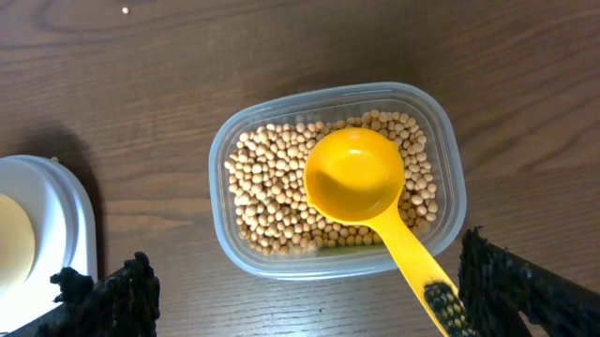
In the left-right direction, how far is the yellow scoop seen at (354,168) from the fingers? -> 4.0 cm right
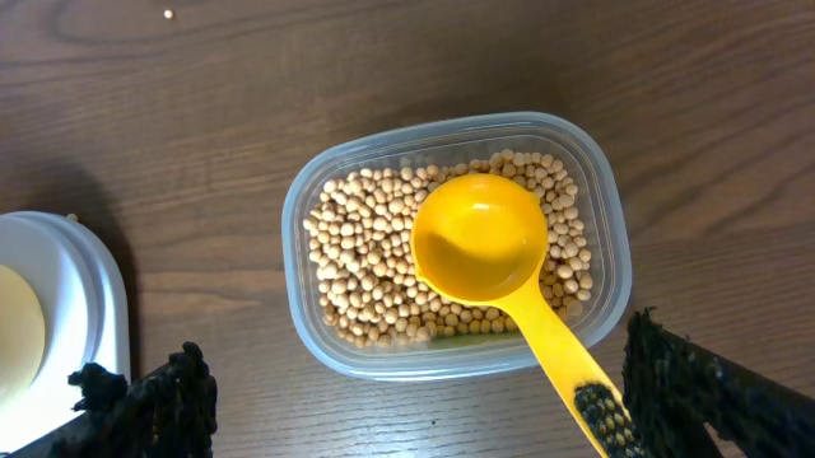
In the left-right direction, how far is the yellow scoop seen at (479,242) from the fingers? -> 3.8 cm right
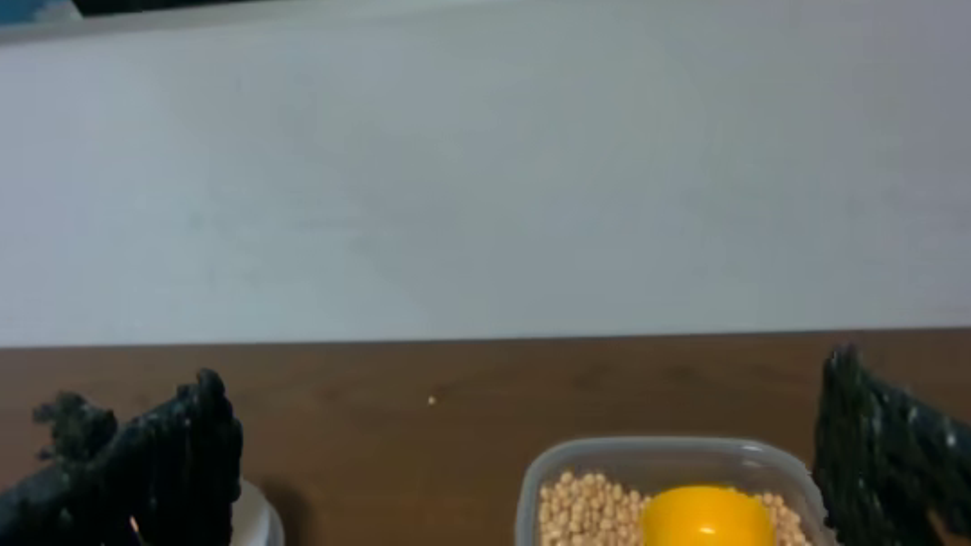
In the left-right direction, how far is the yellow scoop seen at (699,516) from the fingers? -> 10.0 cm right
